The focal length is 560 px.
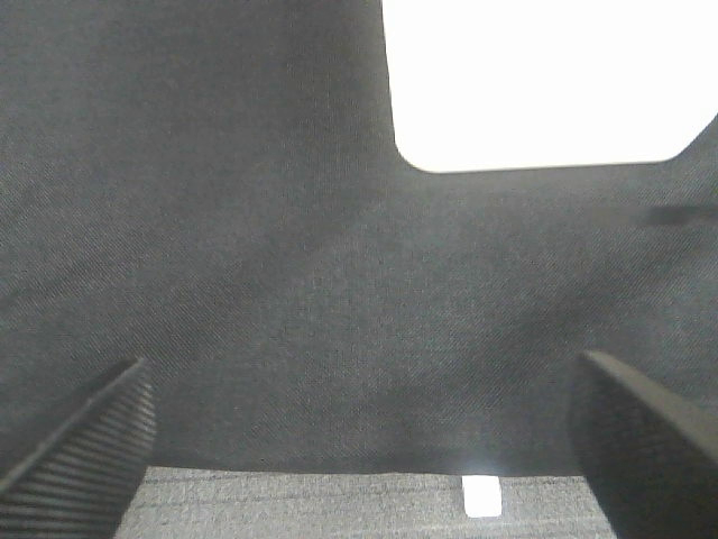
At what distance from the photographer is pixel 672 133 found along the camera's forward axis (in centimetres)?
37.6

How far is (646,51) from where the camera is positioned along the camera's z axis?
301mm

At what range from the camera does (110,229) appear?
0.405 meters

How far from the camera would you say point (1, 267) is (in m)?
0.392

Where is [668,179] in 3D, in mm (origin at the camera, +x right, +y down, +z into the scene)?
(223, -51, 410)

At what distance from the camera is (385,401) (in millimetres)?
341

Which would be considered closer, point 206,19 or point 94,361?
point 94,361

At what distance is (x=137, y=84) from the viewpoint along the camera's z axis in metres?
0.471

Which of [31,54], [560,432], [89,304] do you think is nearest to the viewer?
[560,432]

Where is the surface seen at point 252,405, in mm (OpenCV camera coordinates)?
(-65, 95, 342)

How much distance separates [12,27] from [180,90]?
181 mm

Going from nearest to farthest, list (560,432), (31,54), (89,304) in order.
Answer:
(560,432)
(89,304)
(31,54)

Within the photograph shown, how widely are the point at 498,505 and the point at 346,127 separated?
0.285 metres

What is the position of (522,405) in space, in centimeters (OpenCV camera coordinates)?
(9.7, 9.3, 33.7)

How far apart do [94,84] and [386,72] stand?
0.243 metres

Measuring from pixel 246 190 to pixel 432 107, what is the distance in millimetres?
155

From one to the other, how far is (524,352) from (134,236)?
27.8 cm

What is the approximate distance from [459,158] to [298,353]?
17.5 centimetres

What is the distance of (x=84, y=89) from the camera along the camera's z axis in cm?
47.0

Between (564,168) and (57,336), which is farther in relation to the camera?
(564,168)

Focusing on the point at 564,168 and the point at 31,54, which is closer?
the point at 564,168

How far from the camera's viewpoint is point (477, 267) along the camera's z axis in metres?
0.382

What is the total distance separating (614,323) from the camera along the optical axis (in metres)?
0.359
